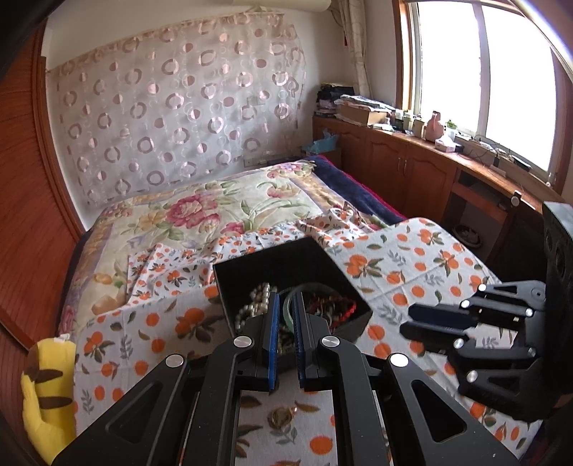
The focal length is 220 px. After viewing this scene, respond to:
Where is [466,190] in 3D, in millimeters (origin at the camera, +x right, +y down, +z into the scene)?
(1009, -299, 902)

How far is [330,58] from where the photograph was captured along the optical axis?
1604mm

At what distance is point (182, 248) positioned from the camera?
77.7 cm

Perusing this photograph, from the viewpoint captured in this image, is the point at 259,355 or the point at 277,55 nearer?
the point at 259,355

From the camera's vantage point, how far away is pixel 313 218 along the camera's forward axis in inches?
32.92

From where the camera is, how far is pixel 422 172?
1155 mm

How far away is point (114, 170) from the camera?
1.41 metres

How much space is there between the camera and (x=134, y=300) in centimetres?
51.8

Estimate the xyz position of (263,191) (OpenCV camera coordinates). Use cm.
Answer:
(-11.3, -26.0, 108.0)

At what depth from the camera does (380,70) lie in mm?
1402

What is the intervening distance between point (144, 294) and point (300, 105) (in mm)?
2041

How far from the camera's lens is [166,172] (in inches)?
65.90

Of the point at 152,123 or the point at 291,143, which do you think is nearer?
the point at 152,123

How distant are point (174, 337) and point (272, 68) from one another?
210.3cm

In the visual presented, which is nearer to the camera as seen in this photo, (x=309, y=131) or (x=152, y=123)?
(x=152, y=123)

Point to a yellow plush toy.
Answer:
(47,390)

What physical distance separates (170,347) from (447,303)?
368 mm

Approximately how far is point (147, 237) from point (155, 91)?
4.381ft
